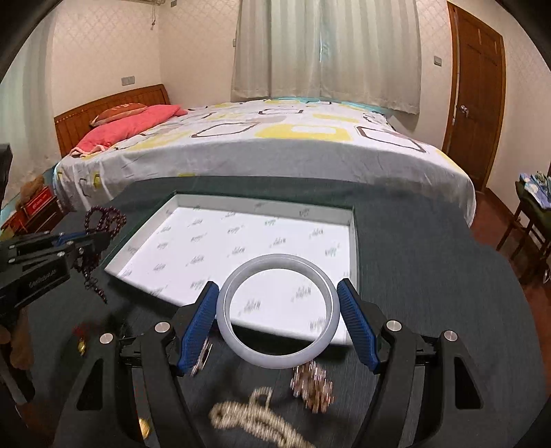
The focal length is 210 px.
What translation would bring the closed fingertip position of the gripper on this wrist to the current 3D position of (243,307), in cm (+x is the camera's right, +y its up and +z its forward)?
(-3.8, -4.6, 8.7)

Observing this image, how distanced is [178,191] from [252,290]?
0.253 metres

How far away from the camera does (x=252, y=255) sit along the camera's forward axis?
0.277m

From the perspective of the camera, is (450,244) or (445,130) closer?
(450,244)

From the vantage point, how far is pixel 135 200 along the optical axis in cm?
44.8

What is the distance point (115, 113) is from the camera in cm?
91.7

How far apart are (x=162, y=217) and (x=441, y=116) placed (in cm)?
221.1

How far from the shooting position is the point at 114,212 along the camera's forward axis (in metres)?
0.163

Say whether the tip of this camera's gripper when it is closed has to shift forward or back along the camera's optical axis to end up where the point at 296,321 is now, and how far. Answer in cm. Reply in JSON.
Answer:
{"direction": "forward", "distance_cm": 7.2}

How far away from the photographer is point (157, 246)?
294 millimetres

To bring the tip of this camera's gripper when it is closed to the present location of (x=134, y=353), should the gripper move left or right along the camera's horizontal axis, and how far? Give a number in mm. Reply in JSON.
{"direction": "left", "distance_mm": 57}

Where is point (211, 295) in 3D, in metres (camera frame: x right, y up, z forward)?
(-0.036, -0.034, 0.106)

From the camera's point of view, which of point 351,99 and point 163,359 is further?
point 351,99

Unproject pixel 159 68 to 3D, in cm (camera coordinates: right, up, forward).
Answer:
(-127.5, 173.8, 148.4)

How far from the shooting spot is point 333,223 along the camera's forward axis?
1.061 ft

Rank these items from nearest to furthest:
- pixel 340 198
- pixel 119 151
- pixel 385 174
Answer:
pixel 340 198, pixel 385 174, pixel 119 151

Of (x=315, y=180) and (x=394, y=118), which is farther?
(x=394, y=118)

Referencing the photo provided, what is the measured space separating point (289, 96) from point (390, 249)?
1.694 metres

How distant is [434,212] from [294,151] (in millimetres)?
354

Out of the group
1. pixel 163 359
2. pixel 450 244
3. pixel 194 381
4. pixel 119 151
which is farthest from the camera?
pixel 119 151

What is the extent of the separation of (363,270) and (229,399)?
8.44 inches

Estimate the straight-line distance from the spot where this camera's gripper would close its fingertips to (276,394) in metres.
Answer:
0.107

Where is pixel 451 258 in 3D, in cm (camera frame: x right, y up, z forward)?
(28.2, -4.4, 25.7)

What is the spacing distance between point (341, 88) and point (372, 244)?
1638 millimetres

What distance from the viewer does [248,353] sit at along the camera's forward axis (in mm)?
93

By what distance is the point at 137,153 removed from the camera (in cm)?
58.4

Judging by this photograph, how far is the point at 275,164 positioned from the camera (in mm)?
496
